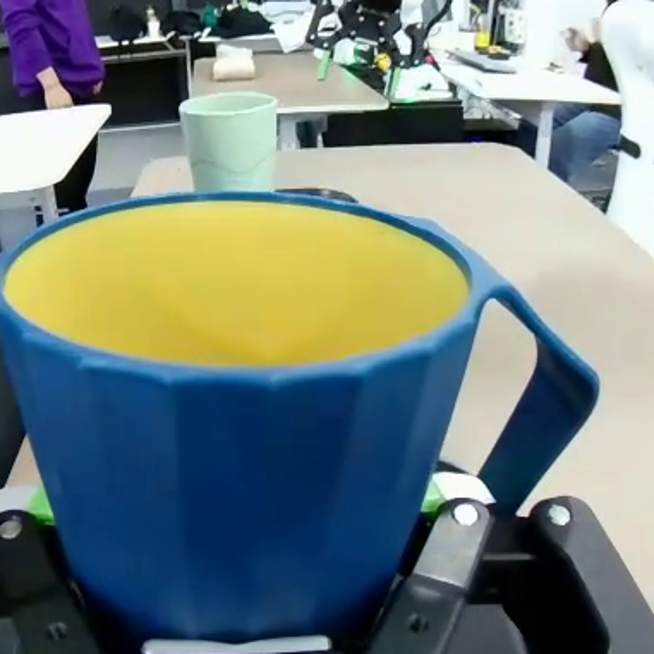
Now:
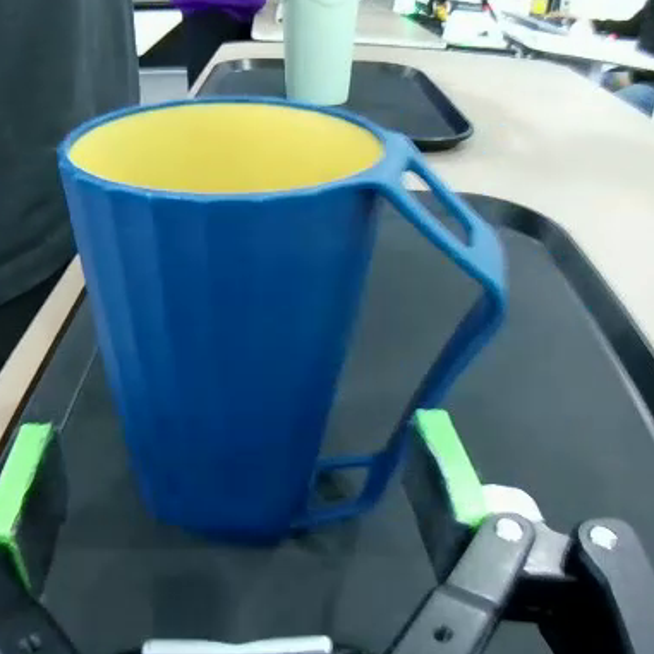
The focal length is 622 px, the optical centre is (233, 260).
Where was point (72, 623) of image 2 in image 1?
out of view
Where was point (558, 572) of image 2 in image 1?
on the gripper
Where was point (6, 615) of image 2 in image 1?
on the gripper
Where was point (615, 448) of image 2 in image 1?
out of view
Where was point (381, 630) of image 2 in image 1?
out of view
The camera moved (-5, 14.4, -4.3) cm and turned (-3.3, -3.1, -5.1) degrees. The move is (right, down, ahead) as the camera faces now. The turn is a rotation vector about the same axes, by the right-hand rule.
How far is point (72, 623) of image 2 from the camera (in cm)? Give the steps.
Same point in image 1: out of view, so can't triangulate
Estimated depth: about 15.2 cm
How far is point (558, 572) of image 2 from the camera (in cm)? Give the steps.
Same point in image 1: it moves with the camera, so can't triangulate
Estimated depth: about 8.5 cm
